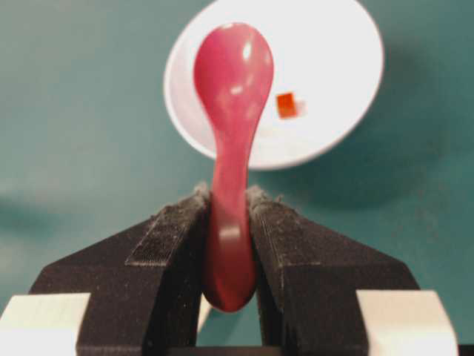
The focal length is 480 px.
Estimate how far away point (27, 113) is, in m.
0.469
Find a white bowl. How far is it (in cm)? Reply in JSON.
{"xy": [333, 44], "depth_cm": 36.6}
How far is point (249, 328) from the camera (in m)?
0.338
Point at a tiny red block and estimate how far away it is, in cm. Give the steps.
Pixel: (286, 104)
Edges: (283, 93), (289, 118)
Size in the image = √((289 - 283)² + (118 - 93)²) = 26 px
Actual size ≈ 2.0 cm
Distance from the camera = focal length × actual size / size in the image = 480 × 2.0 / 26 = 36.9 cm
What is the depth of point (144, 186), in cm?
40.6
